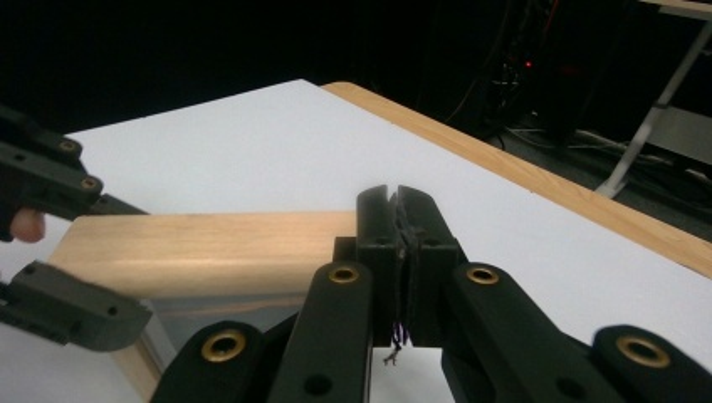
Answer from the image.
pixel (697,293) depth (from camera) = 0.293 m
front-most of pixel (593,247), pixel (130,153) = pixel (593,247)
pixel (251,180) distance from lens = 0.371 m
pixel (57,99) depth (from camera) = 0.780 m
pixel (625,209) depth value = 0.410 m
